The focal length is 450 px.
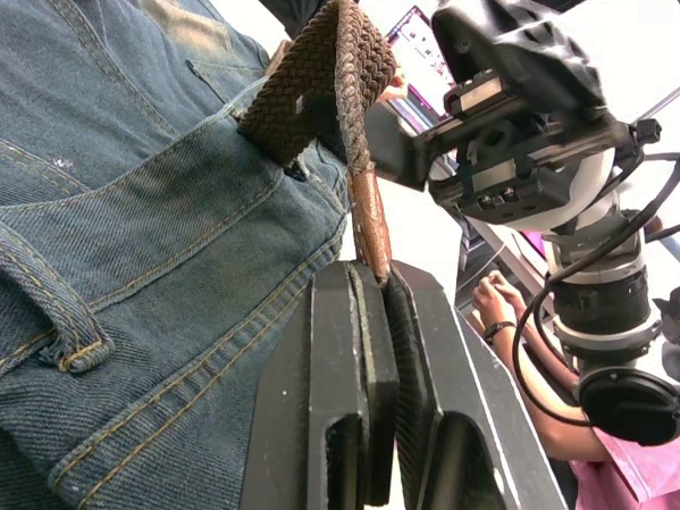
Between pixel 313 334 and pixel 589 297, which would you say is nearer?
pixel 313 334

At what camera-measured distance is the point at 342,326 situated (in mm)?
68

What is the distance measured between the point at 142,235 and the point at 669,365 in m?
0.324

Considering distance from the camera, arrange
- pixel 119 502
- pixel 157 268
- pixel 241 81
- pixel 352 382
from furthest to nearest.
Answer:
pixel 241 81, pixel 157 268, pixel 119 502, pixel 352 382

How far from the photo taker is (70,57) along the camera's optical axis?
216mm

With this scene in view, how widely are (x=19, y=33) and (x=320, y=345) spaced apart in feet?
0.741

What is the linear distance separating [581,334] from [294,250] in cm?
20.2

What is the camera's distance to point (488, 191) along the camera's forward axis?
0.615 ft

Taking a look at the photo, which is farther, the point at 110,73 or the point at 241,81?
the point at 241,81

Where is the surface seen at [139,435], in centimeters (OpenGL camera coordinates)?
(-5.0, -4.5, -11.1)

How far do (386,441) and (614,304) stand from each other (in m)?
0.262

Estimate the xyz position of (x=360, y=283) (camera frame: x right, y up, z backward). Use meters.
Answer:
(0.003, -0.005, -0.078)

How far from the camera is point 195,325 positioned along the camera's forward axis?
6.18 inches

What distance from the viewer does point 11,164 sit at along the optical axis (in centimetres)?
15.5

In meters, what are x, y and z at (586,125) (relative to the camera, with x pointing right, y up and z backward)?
(0.089, 0.047, -0.159)

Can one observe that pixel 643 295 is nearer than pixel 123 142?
No

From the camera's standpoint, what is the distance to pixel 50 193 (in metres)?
0.158

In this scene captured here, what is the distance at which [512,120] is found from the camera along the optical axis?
17.5 cm

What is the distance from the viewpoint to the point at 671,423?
0.280 m

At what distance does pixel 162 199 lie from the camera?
0.609ft

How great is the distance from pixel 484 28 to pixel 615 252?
16.8cm

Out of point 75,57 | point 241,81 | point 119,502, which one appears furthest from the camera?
point 241,81

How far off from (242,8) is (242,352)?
53.5cm
